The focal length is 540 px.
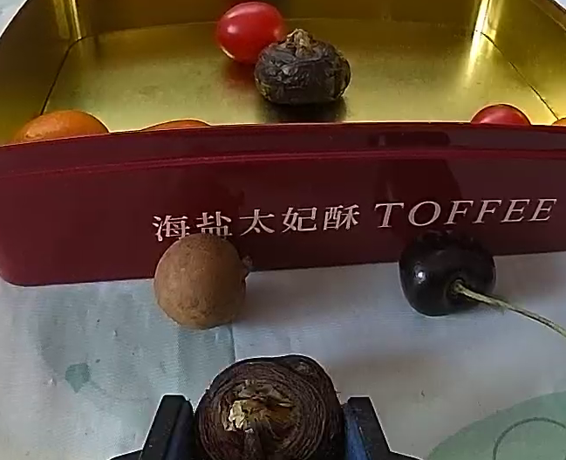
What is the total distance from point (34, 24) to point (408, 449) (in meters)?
0.214

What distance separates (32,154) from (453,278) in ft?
0.373

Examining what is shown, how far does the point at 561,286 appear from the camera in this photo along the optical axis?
16.1 centimetres

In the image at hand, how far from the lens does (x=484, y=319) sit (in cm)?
15.1

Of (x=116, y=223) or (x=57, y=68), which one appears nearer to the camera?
(x=116, y=223)

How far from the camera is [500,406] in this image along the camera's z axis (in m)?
0.131

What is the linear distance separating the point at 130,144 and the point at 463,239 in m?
0.093

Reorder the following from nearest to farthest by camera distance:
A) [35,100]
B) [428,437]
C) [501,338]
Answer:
[428,437]
[501,338]
[35,100]

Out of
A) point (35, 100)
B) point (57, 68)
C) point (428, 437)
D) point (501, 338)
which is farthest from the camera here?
point (57, 68)

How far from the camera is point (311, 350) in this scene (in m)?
0.142

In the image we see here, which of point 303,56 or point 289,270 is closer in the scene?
point 289,270

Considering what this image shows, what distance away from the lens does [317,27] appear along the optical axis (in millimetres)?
281

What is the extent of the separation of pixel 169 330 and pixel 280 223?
0.043 meters

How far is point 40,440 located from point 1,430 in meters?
0.012

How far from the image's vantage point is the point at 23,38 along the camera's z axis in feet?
0.618

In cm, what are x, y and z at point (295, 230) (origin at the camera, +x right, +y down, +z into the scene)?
(0.3, 0.0, 15.0)

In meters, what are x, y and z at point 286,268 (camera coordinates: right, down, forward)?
(0.001, 0.011, 0.161)

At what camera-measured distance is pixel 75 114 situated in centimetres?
16.5

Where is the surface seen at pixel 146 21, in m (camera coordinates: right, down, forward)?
(-0.073, -0.115, 0.272)

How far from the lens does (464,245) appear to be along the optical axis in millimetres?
144

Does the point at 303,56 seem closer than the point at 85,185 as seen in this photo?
No

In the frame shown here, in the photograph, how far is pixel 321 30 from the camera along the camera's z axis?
27.8 cm
